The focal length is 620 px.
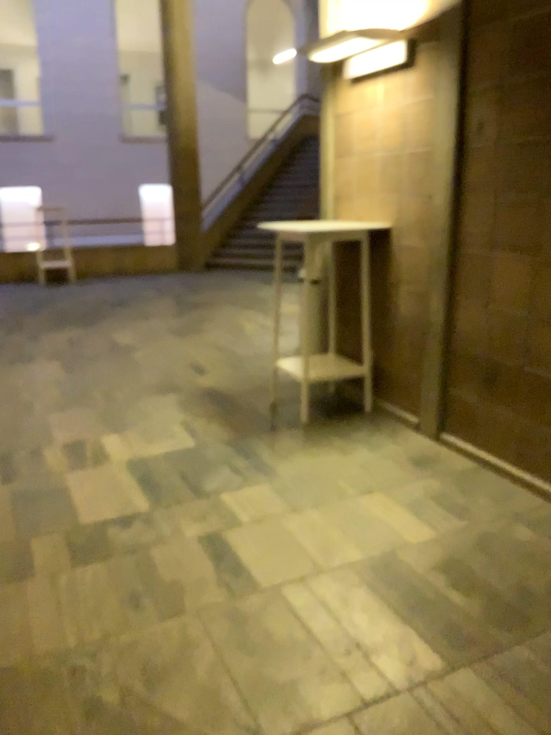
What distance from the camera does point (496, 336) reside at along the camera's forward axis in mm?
3035

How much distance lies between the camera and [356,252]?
4.11 meters

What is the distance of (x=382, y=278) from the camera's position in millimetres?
3949

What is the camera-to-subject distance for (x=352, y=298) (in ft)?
13.7

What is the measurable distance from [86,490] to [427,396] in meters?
1.91

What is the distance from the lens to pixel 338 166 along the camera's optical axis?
4.12 meters

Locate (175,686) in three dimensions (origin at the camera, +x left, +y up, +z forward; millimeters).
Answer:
(284, -935, 1786)

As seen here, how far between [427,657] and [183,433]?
206 cm

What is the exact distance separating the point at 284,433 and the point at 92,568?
1.53 m

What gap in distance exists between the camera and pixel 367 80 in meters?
3.81

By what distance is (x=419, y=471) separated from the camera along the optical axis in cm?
315

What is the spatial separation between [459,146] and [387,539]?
195 cm

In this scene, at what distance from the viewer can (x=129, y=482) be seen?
303 cm

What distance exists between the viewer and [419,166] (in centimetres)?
344

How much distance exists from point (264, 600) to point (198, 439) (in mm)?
1490

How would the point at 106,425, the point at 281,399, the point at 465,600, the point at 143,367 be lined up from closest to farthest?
the point at 465,600 → the point at 106,425 → the point at 281,399 → the point at 143,367

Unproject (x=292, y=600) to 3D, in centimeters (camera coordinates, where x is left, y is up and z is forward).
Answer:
(-6, -83, 216)

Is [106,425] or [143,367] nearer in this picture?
[106,425]

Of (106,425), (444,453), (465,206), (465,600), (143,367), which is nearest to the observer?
(465,600)

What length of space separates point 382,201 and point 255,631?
268 centimetres

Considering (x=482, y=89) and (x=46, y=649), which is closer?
(x=46, y=649)

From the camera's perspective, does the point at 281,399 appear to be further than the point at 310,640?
Yes

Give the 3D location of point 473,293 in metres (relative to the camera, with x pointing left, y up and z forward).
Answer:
(-1.01, 0.34, 3.17)
